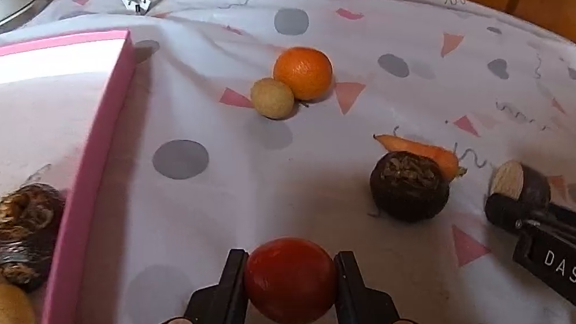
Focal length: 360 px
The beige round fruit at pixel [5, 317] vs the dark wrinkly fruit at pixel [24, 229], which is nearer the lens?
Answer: beige round fruit
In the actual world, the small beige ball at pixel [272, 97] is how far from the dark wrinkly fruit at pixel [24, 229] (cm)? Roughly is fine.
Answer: 15
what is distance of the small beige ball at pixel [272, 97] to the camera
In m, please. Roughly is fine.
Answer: 0.21
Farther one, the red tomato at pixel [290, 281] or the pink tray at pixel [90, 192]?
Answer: pink tray
